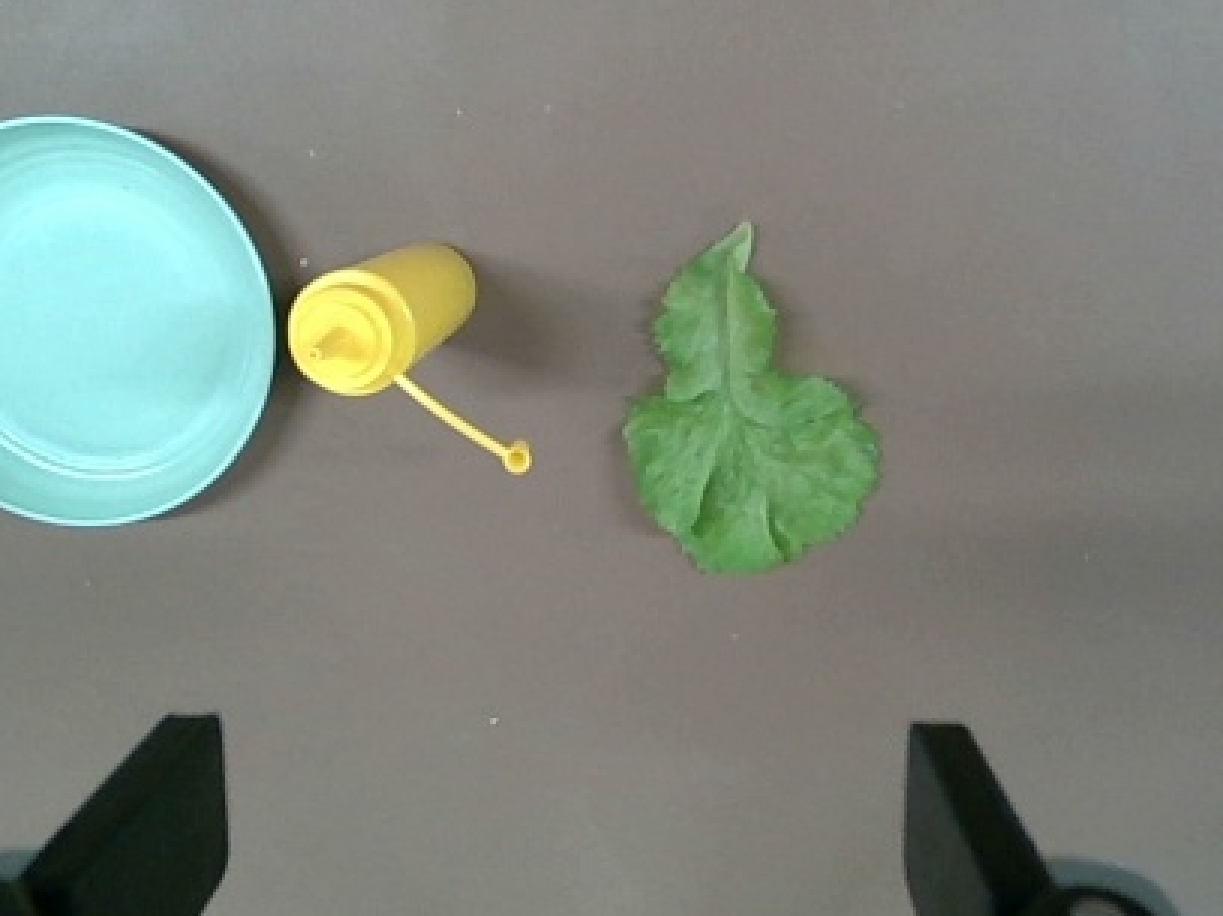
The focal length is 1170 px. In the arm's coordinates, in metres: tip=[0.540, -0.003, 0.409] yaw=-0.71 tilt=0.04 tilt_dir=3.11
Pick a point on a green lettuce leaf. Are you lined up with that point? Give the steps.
Green lettuce leaf: pixel (755, 458)
Spot straight below the gripper: (649, 333)
Offset right in the picture ≈ 0.051 m
Offset up in the picture ≈ -0.061 m
Picture right, in the arm's axes = (cos(yaw), sin(yaw)) = (cos(-0.71), sin(-0.71)) = (0.758, -0.652)
Picture up, in the arm's axes = (-sin(yaw), cos(yaw)) = (0.652, 0.758)
Move = offset right · picture right + offset up · picture up = 0.051 · (0.758, -0.652) + (-0.061) · (0.652, 0.758) = (-0.001, -0.079) m
New position = tip + move = (0.540, -0.003) + (-0.001, -0.079) = (0.539, -0.082) m
Distance to move = √((-0.001)² + (-0.079)²) = 0.079 m
Lined up (within 0.02 m)? 0.079 ≥ 0.02, so no
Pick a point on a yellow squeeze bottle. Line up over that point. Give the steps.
Yellow squeeze bottle: pixel (368, 319)
Spot straight below the gripper: (649, 333)
Offset right in the picture ≈ -0.097 m
Offset up in the picture ≈ 0.026 m
Picture right, in the arm's axes = (cos(yaw), sin(yaw)) = (cos(-0.71), sin(-0.71)) = (0.758, -0.652)
Picture up, in the arm's axes = (-sin(yaw), cos(yaw)) = (0.652, 0.758)
Move = offset right · picture right + offset up · picture up = -0.097 · (0.758, -0.652) + 0.026 · (0.652, 0.758) = (-0.057, 0.083) m
New position = tip + move = (0.540, -0.003) + (-0.057, 0.083) = (0.483, 0.080) m
Distance to move = √((-0.057)² + 0.083²) = 0.101 m
Lined up already (within 0.02 m)? 0.101 ≥ 0.02, so no
